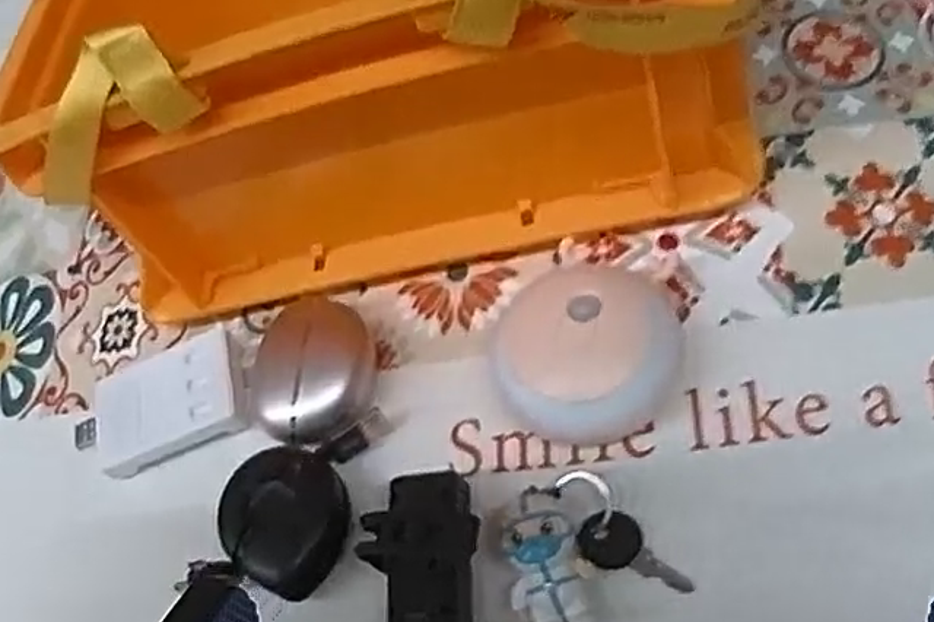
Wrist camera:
When resizing the outline of the pink round lamp to match the empty orange crate at pixel (404,37), would a scale factor below 1 be an error?
Yes.
Which of the empty orange crate at pixel (404,37) or the white remote-like box at pixel (171,416) would need the larger backdrop to be photographed in full?
The empty orange crate.
Would you be wrong to say the silver oval case at pixel (313,373) is in neither the centre nor the left of the picture?
Yes.
